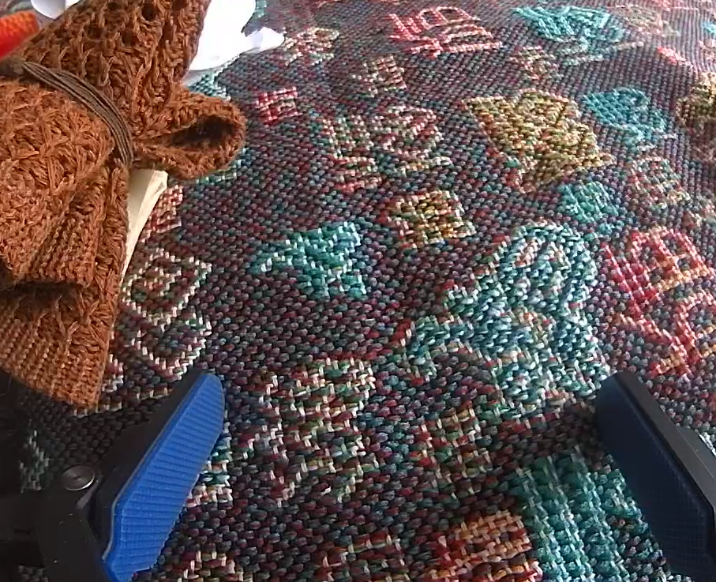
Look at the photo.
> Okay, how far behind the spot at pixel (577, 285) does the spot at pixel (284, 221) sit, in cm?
2.4 cm
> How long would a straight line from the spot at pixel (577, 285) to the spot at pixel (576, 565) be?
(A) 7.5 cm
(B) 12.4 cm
A
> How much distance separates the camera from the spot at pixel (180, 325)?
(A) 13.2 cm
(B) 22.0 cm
A
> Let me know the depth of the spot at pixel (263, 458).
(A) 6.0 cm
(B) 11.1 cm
B
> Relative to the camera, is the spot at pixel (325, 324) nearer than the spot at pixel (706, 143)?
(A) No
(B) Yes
B
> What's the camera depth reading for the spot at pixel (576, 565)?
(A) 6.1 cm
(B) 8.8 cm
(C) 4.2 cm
B
